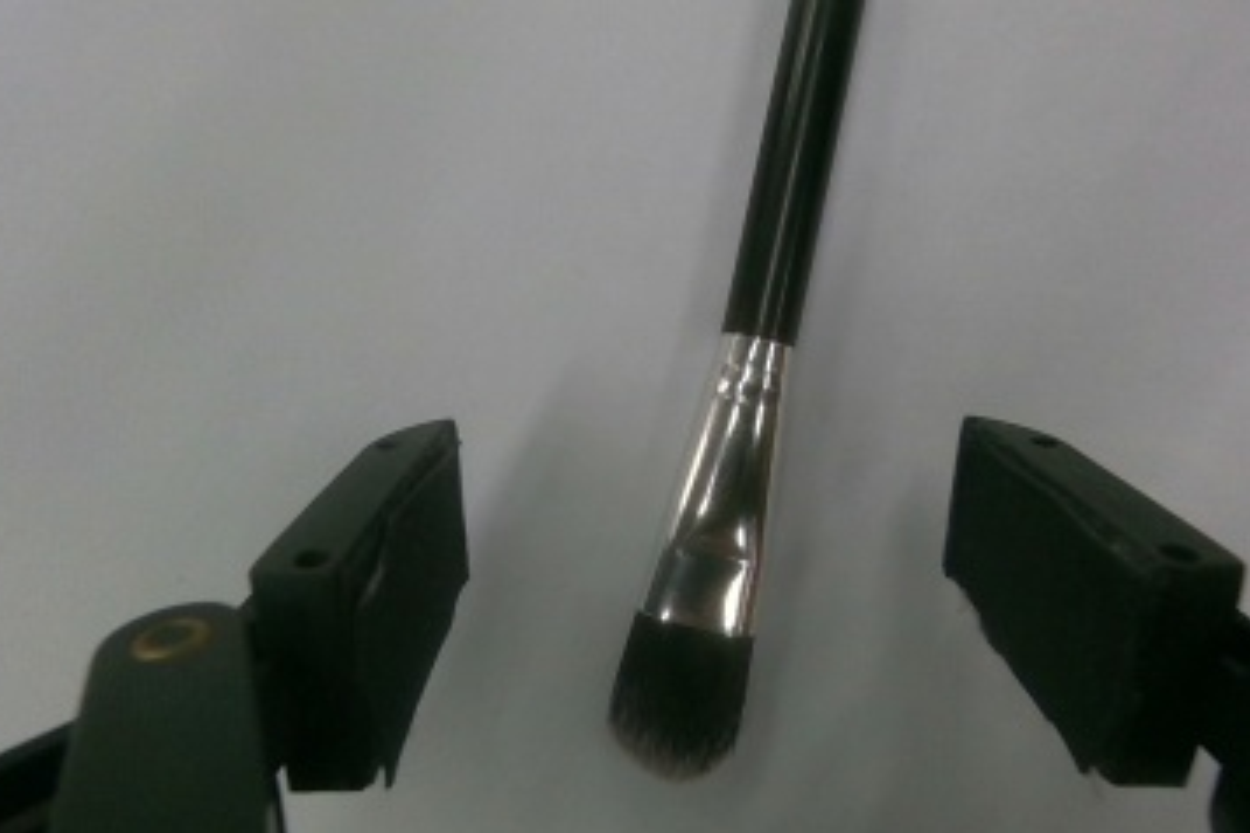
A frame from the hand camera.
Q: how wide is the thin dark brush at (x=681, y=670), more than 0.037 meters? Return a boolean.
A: False
